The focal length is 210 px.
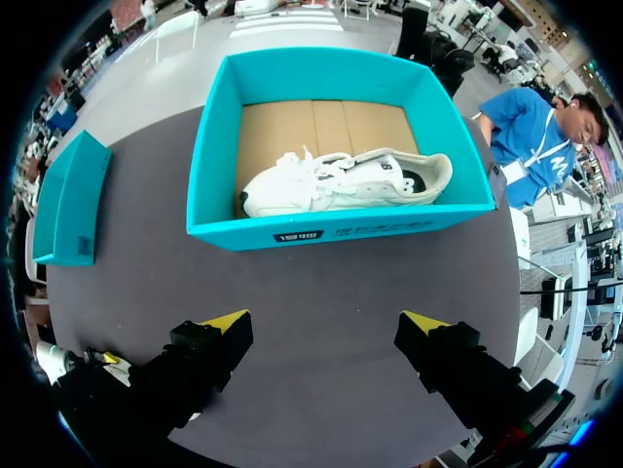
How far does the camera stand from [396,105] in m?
0.377

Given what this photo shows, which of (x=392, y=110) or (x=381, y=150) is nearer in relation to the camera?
(x=381, y=150)

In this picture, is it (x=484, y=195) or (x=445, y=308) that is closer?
(x=484, y=195)

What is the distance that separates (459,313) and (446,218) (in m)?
0.223

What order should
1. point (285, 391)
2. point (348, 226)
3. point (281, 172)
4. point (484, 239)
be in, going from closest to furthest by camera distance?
point (348, 226)
point (281, 172)
point (285, 391)
point (484, 239)

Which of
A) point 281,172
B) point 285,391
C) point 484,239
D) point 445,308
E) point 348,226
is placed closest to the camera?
point 348,226

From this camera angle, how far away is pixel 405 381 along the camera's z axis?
29.1 centimetres

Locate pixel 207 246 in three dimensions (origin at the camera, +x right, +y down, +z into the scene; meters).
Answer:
(-0.189, 0.011, 0.289)

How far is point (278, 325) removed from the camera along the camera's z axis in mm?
285

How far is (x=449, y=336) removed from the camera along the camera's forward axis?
0.069 m

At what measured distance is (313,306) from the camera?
0.297 m

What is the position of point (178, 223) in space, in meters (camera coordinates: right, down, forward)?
(-0.255, -0.027, 0.287)

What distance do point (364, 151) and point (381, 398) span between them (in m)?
0.454

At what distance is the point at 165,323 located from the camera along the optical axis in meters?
0.256

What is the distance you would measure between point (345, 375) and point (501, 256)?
444 mm

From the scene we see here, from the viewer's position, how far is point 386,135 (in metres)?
0.360

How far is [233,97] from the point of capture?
0.863 feet

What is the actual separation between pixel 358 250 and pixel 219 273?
0.222m

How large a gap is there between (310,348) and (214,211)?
239mm

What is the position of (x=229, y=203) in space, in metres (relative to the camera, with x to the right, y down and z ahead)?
(-0.142, -0.053, 0.274)

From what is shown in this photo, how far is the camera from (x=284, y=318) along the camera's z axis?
0.945 ft

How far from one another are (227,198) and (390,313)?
308mm

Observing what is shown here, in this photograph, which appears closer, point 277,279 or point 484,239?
point 277,279
